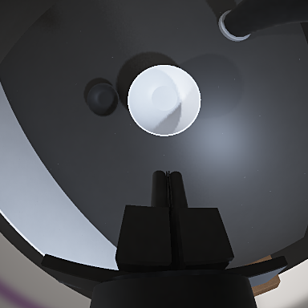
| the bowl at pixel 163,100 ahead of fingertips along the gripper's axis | 13.9 in |
